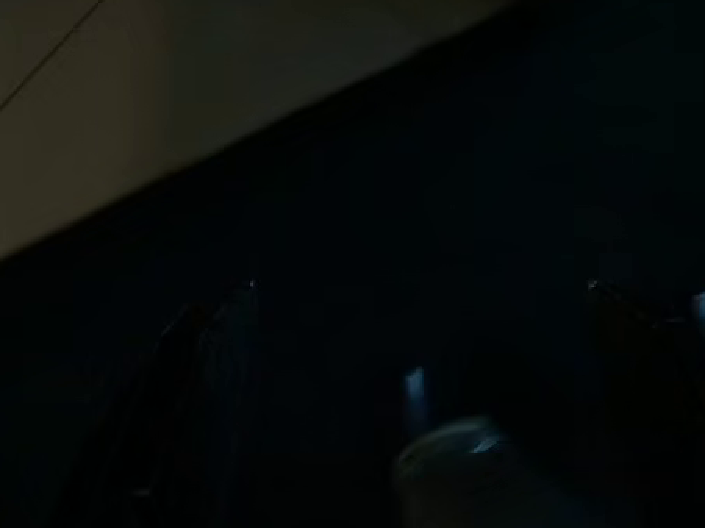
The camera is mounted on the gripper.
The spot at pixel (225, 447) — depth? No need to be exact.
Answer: Roughly 10 centimeters.
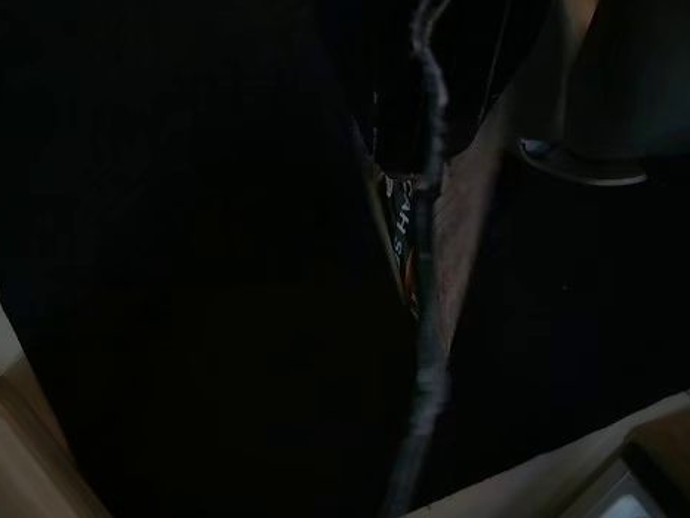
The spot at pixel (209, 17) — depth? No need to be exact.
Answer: Roughly 64 centimeters.
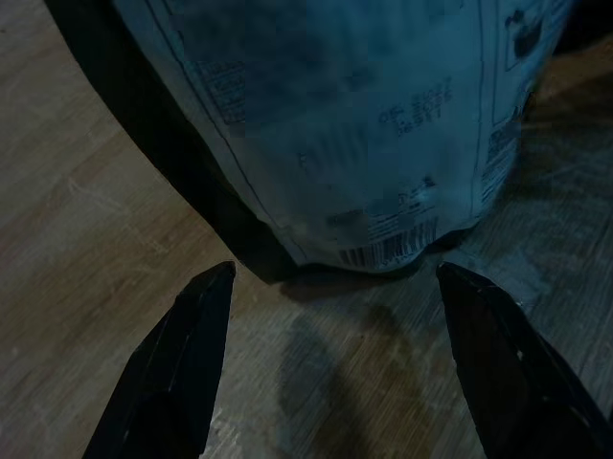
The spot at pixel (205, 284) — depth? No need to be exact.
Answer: Roughly 9 centimeters.
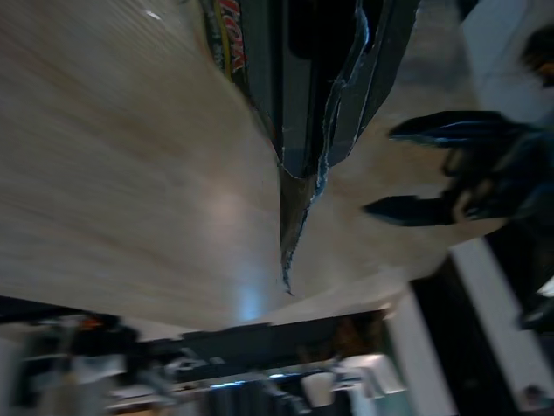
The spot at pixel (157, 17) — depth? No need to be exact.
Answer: Roughly 23 centimeters.
